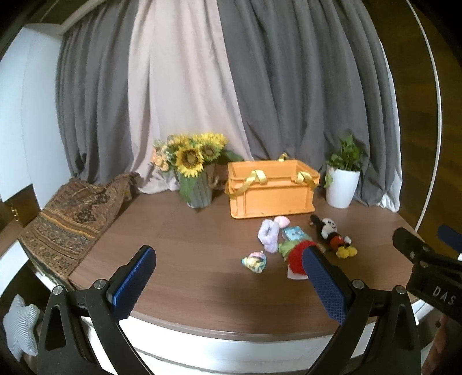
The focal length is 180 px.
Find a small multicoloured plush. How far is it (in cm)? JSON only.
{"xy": [254, 261], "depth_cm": 36.2}
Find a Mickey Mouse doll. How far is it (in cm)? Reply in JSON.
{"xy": [331, 234], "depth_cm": 40.4}
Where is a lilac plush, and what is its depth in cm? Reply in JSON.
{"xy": [268, 235], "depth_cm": 41.6}
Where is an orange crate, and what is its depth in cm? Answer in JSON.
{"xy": [271, 189], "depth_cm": 53.0}
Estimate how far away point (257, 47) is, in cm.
47.1
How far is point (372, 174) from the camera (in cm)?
55.2
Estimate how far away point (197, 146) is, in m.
0.488
